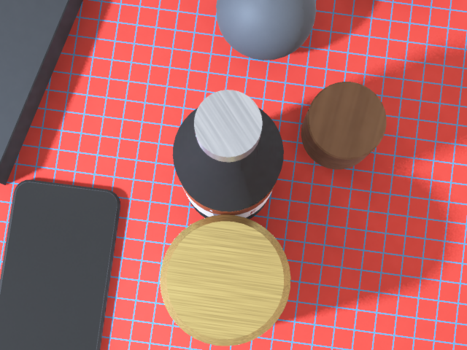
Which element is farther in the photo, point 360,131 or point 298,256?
point 298,256

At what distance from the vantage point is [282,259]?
51.8cm

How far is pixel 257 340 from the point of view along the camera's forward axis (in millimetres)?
620

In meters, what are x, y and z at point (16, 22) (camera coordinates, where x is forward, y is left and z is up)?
(0.611, 0.144, 0.102)

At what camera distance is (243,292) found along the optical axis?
51.5 cm

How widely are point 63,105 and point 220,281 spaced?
198mm

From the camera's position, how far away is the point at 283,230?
2.063 feet

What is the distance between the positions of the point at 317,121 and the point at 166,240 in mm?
134

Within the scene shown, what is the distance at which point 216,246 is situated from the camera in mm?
518

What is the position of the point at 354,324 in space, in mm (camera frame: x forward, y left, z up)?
(622, -82, -101)

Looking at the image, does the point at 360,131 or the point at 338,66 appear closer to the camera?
the point at 360,131

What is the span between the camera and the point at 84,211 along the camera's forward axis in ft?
2.039

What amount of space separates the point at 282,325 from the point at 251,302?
114 mm

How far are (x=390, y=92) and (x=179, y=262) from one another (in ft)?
0.707

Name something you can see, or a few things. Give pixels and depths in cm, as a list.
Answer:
- cylinder [343, 125]: 58.3 cm

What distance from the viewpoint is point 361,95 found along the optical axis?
1.921 feet

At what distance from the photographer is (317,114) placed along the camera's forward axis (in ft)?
1.916

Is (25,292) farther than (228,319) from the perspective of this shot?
Yes
